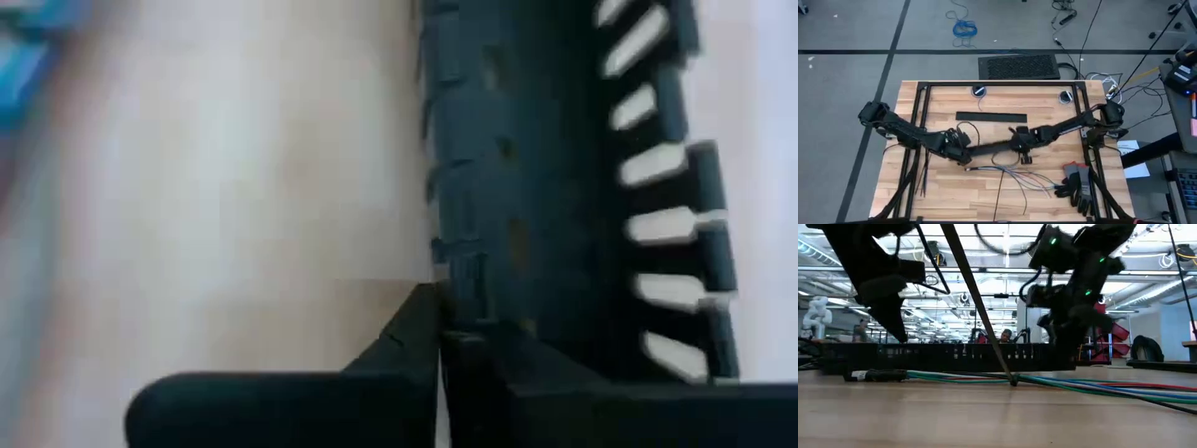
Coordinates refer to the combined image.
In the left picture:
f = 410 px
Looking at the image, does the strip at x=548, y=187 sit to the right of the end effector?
Yes
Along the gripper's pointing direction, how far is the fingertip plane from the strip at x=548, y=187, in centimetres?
About 1.7 centimetres
